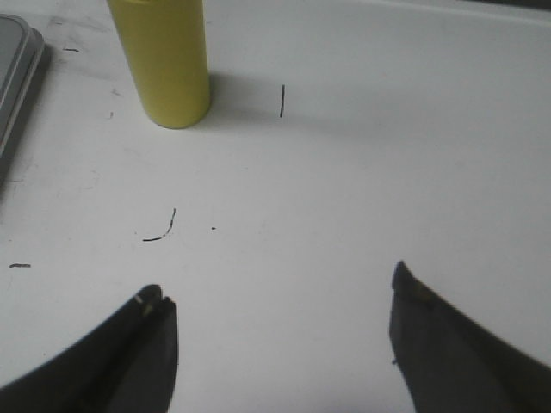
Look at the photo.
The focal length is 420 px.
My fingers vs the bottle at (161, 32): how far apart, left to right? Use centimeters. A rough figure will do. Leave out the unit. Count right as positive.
-8
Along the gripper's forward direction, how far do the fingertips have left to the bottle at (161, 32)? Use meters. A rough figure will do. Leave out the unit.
0.21
